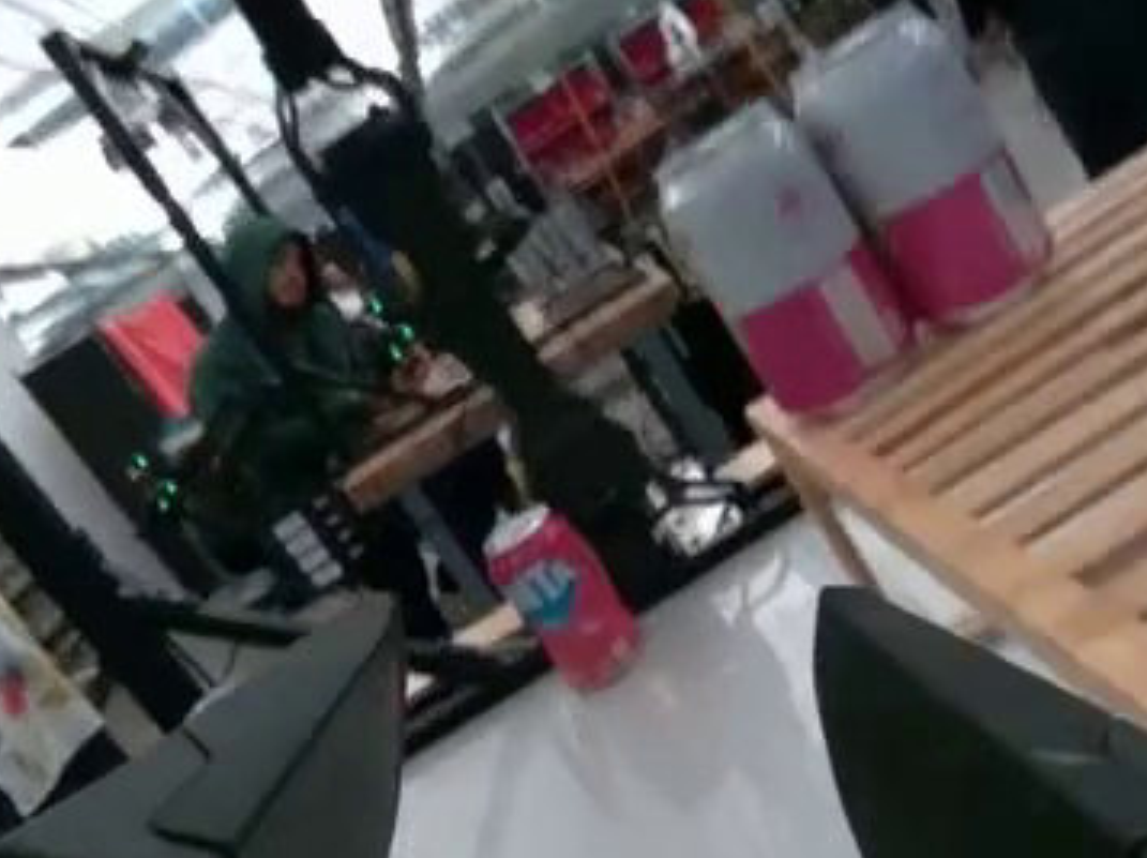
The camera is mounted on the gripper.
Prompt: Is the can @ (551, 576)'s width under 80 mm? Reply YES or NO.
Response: YES.

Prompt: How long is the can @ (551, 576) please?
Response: 138 mm.

